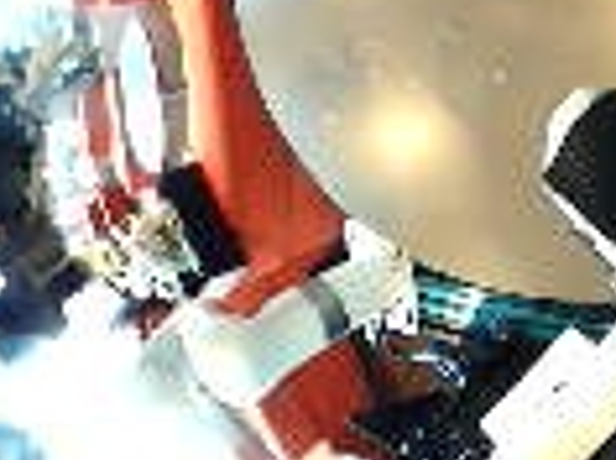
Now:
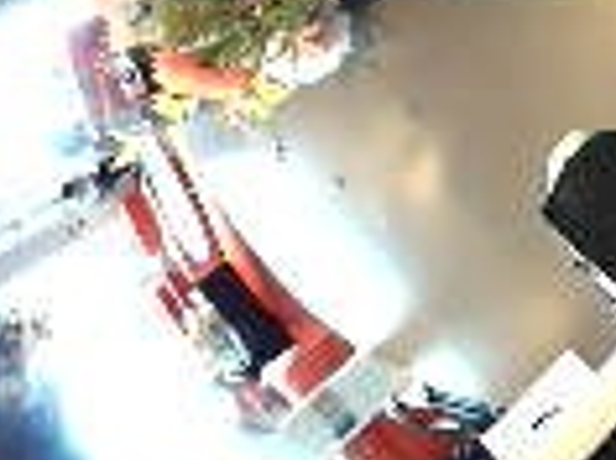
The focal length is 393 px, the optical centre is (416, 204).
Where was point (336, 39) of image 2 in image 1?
out of view
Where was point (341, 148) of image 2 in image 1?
out of view
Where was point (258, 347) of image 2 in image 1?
[210, 256]
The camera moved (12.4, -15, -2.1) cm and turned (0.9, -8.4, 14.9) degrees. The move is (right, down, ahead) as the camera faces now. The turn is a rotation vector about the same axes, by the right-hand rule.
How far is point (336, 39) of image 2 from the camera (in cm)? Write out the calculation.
Match in image 1: out of view, so can't triangulate
Depth ≈ 24.9 cm
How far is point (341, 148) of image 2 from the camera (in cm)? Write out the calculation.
Match in image 1: out of view, so can't triangulate
Depth ≈ 34.8 cm
